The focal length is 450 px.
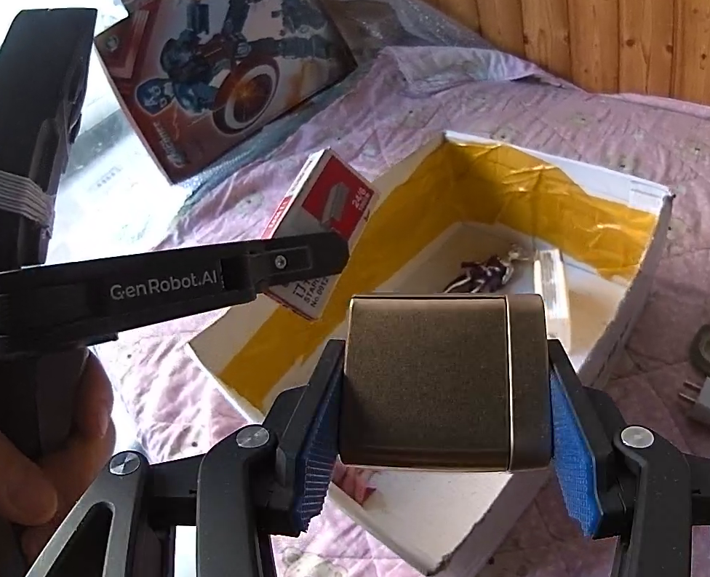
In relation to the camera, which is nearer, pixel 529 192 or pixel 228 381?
pixel 228 381

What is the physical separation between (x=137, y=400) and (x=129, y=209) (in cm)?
42.1

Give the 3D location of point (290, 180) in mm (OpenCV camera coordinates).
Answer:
(-100, -161, 662)

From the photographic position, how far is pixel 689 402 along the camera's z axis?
0.869 feet

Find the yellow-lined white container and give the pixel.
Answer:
(628, 326)

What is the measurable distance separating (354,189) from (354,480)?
22.3 centimetres

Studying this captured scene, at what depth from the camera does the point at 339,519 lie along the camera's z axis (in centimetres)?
30.7

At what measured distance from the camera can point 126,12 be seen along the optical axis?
26.30 inches

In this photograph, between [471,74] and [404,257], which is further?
[471,74]

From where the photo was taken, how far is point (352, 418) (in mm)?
108

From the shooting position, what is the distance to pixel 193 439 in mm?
392

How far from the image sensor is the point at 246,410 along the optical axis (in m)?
0.26

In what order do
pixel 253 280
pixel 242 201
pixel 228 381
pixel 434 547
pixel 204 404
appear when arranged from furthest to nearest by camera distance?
pixel 242 201 > pixel 204 404 > pixel 228 381 > pixel 434 547 > pixel 253 280

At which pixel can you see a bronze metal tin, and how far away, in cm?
(431, 377), 10.7 cm

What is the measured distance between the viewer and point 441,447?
10.0 cm

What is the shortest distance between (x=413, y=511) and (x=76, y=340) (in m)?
0.27

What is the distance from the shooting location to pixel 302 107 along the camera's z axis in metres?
0.80

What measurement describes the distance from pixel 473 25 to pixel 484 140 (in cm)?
50.3

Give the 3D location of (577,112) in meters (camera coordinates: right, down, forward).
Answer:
(0.333, -0.266, 0.584)
